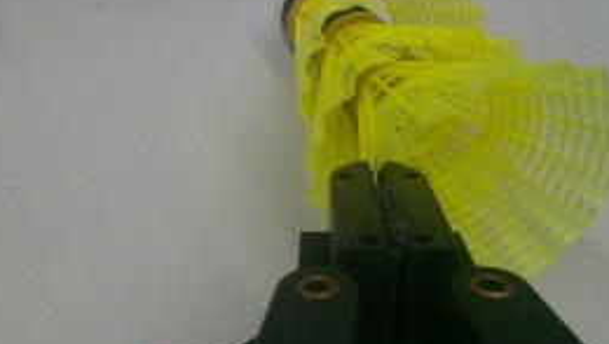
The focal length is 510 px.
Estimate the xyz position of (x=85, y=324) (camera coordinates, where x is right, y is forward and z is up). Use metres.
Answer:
(-0.055, 0.131, -0.038)

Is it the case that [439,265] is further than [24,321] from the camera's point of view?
No

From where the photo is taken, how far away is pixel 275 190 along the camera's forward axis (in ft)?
0.52

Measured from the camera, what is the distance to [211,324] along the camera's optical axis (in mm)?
131

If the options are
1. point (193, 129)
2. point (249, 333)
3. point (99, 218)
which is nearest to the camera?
point (249, 333)

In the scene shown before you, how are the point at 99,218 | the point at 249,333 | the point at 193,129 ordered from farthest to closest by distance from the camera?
the point at 193,129 > the point at 99,218 > the point at 249,333

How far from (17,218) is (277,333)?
0.12 meters

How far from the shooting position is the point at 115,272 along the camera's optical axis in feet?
0.46

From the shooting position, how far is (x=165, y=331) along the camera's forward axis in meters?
0.13

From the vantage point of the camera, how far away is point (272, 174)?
0.16 m

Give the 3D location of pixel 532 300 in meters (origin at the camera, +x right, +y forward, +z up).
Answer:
(0.031, 0.068, -0.018)

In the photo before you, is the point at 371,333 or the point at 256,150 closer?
the point at 371,333

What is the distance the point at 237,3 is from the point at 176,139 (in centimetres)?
8.2

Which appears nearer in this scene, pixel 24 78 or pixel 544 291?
pixel 544 291

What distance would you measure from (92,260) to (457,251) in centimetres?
10.5

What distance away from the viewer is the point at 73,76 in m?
0.19

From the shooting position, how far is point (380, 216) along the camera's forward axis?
87mm

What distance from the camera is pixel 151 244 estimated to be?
0.15 metres

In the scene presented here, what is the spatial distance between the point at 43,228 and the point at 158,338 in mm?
50

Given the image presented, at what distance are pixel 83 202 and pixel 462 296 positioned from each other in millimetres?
122

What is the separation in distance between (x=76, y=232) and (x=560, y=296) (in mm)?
138

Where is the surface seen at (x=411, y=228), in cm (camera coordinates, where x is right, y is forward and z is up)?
(1.7, 8.2, -0.9)

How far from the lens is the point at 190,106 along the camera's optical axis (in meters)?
0.18
